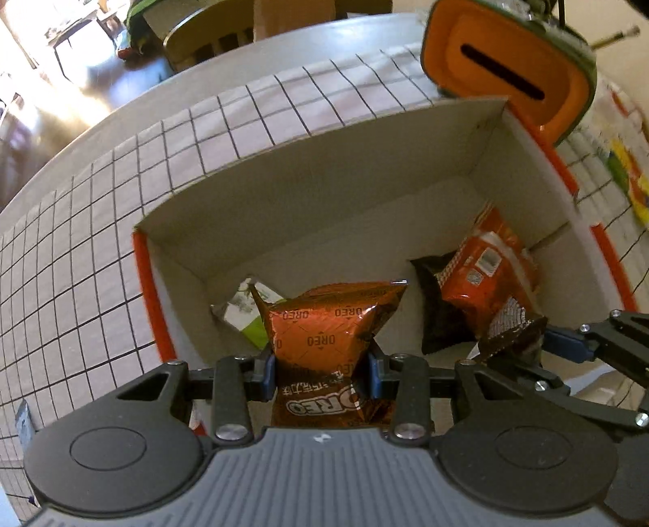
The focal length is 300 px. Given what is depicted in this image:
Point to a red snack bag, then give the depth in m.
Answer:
(487, 280), 0.181 m

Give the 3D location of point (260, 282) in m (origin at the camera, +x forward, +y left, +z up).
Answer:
(0.229, 0.047, -0.010)

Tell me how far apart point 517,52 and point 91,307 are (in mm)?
496

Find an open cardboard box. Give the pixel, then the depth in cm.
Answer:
(325, 195), 21.3 cm

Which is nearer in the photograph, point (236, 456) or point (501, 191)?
point (236, 456)

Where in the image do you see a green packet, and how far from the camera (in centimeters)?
[250,316], 21.6 centimeters

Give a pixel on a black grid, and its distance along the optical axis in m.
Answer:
[102,243], 0.267 m

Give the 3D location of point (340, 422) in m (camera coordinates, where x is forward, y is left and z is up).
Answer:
(0.110, -0.007, -0.061)

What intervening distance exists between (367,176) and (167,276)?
0.153 m

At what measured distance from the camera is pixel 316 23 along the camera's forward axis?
45.9 cm

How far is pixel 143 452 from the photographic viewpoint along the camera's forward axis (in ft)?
0.152

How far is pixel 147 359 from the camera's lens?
0.761 feet

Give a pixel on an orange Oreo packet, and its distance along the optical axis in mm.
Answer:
(325,337), 115 mm

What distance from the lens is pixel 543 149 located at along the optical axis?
6.42 inches

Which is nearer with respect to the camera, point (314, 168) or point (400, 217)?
point (314, 168)

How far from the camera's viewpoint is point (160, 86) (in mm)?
339

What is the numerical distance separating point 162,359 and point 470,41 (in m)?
0.369

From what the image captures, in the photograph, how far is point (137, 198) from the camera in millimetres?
280

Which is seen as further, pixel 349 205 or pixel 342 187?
pixel 349 205

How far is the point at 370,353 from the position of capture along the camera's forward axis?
11.4 cm

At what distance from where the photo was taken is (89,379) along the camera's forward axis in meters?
0.225

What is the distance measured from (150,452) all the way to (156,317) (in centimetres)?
10.3
